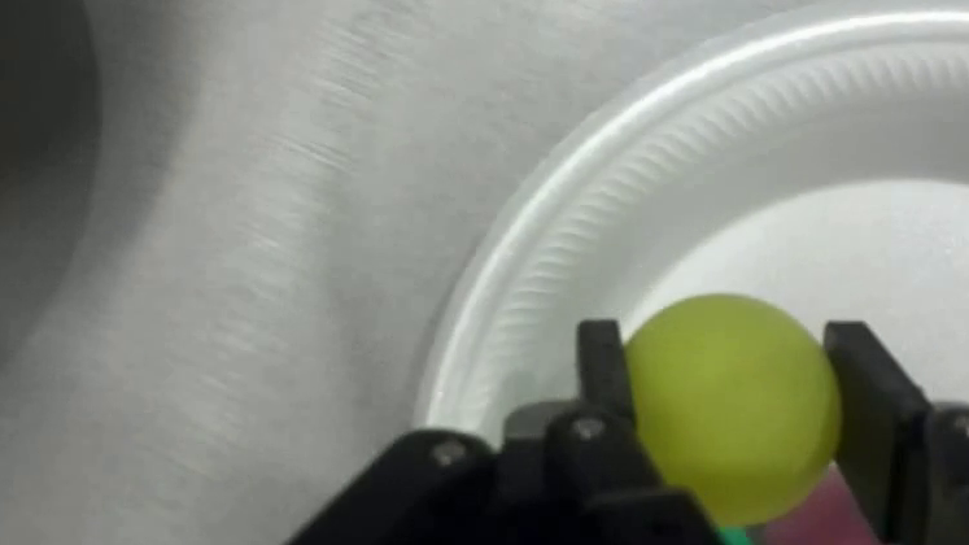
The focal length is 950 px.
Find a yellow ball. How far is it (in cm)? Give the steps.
Position in the image: (730, 369)
Edge pixels: (719, 295), (755, 523)
Span in pixels = sqrt((755 - 719)^2 + (523 - 295)^2) = 231 px
Actual span ≈ 3.9 cm
Distance = focal length * actual span / span in pixels = 950 * 3.9 / 231 = 16.0 cm
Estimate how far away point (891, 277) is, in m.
0.219
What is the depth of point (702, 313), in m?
0.165
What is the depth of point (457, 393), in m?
0.209
